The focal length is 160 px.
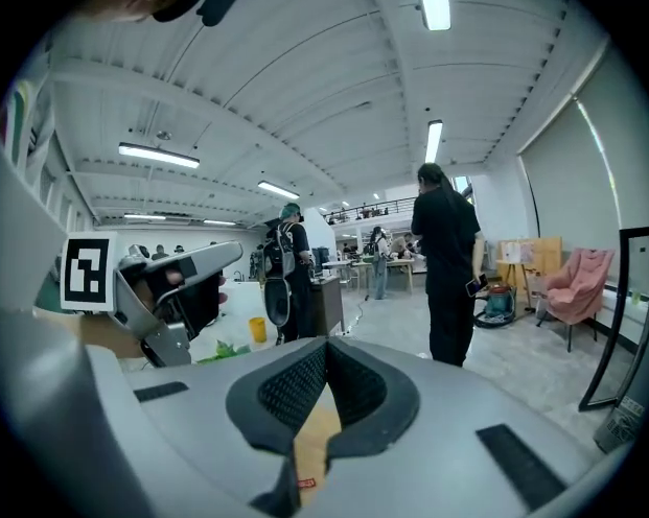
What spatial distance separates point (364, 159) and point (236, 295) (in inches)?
149.99

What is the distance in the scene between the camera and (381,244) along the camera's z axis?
10.080ft

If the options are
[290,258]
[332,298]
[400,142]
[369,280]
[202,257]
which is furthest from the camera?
[369,280]

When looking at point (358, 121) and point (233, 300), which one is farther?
point (233, 300)

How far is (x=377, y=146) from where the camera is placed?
2.43m

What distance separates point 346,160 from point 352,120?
1.08 m

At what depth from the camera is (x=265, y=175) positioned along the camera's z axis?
10.198 ft

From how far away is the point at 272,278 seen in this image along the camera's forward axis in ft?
4.55

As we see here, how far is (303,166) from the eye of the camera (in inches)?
110.81

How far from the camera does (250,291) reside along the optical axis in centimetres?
327.9

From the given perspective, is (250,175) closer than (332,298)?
No

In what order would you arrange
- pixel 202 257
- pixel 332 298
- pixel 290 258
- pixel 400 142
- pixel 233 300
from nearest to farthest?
1. pixel 202 257
2. pixel 290 258
3. pixel 332 298
4. pixel 400 142
5. pixel 233 300

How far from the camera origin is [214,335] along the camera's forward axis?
199.6 cm

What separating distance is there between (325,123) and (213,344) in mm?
3435

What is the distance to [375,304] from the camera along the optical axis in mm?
2881

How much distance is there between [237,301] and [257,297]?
1.717 feet

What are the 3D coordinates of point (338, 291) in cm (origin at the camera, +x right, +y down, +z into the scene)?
(16.5, 40.1, 189.2)

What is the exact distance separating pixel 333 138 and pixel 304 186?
185.3cm

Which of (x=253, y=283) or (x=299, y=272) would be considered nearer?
(x=299, y=272)

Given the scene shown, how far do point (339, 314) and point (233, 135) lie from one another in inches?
113.45

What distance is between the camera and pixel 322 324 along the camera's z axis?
1.61m

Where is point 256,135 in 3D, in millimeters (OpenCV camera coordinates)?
(-941, -1705, 1753)

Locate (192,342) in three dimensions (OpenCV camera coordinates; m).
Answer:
(-1.912, 1.205, 1.751)
